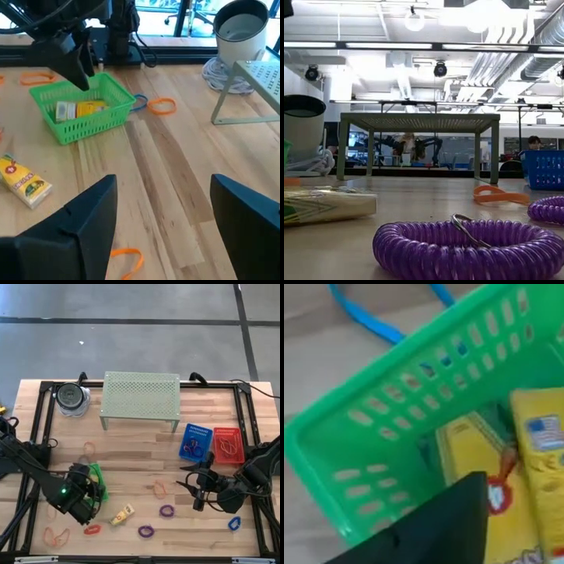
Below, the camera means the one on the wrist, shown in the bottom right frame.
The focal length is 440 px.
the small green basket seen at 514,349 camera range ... 18 cm
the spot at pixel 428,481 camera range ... 19 cm
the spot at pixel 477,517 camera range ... 9 cm
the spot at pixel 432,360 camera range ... 15 cm
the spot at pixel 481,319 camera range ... 15 cm
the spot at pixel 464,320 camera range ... 14 cm
